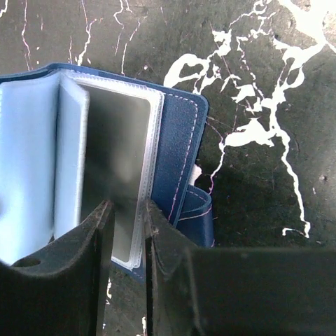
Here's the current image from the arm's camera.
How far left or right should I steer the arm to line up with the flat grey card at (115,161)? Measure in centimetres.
Left by 0.4 centimetres
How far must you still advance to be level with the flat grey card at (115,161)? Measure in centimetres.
1.3 centimetres
